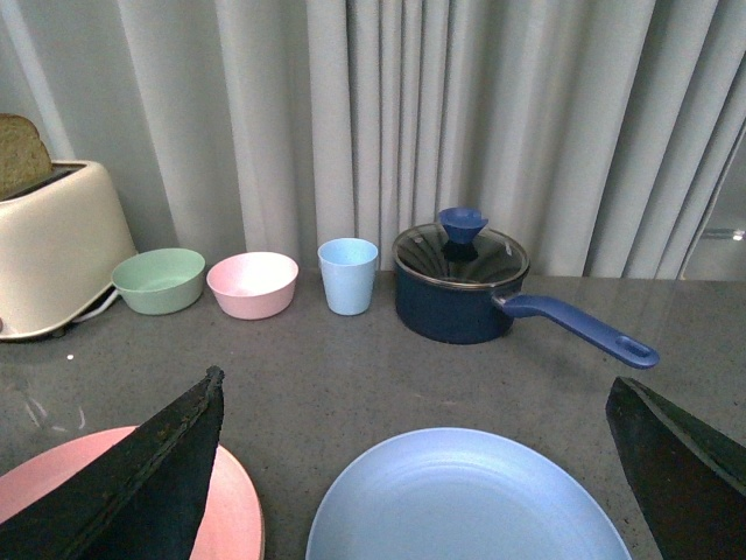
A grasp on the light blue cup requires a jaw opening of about 65 millimeters.
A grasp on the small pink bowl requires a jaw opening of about 113 millimeters.
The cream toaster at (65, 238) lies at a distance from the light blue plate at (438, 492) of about 509 millimeters.
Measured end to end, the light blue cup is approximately 104 millimeters.
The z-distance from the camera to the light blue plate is 376 millimeters.
